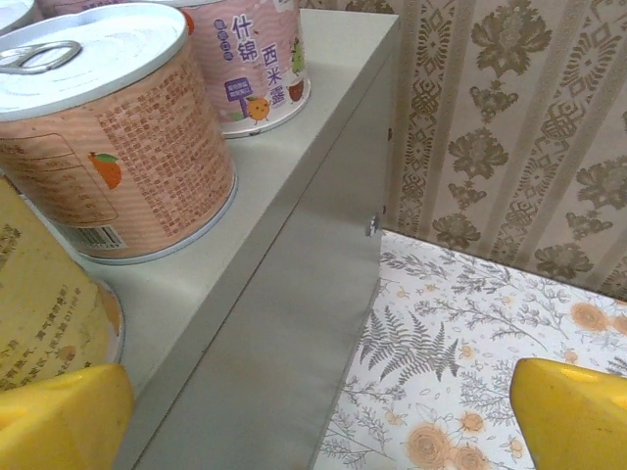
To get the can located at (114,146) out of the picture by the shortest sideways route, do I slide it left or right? left
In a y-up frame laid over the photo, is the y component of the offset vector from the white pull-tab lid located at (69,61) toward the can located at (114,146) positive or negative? negative
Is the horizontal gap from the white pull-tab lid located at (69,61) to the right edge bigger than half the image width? yes
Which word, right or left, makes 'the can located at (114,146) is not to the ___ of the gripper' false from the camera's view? left
